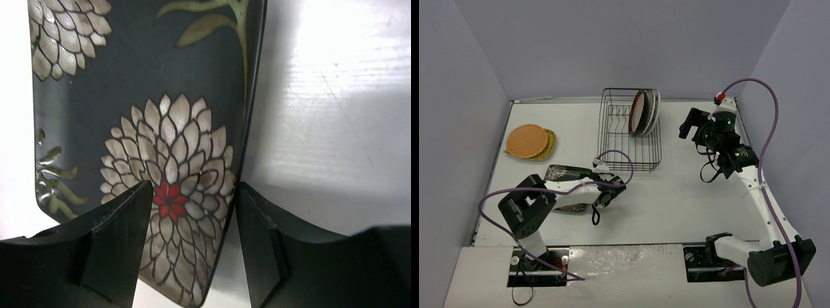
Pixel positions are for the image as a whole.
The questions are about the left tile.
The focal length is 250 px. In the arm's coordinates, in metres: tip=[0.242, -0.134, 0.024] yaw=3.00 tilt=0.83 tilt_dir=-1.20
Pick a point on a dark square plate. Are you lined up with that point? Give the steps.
Dark square plate: pixel (141, 109)
Going straight down, the gripper lands at: (193, 185)
Offset right in the picture ≈ -0.038 m
Offset up in the picture ≈ 0.045 m
Picture right, in the arm's axes = (cos(yaw), sin(yaw)) = (cos(3.00), sin(3.00)) = (-0.990, 0.141)
Picture up, in the arm's axes = (-sin(yaw), cos(yaw)) = (-0.141, -0.990)
Move = offset right × picture right + offset up × picture up = -0.038 × (-0.990, 0.141) + 0.045 × (-0.141, -0.990) = (0.031, -0.050) m
Goal = tip + move = (0.242, -0.134) + (0.031, -0.050) = (0.273, -0.184) m
Length of the move = √(0.031² + (-0.050)²) = 0.059 m
Lined up (within 0.02 m)? 0.059 ≥ 0.02, so no
